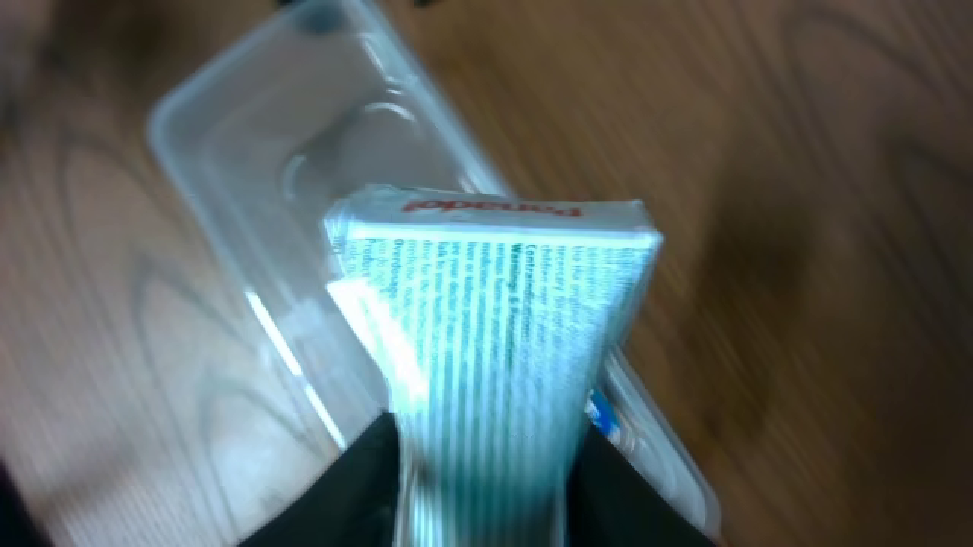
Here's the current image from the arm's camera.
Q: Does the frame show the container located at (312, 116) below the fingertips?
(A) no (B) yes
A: A
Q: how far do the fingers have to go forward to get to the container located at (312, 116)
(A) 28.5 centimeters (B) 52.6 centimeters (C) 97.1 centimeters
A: A
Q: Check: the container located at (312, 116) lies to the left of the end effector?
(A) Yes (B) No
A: A
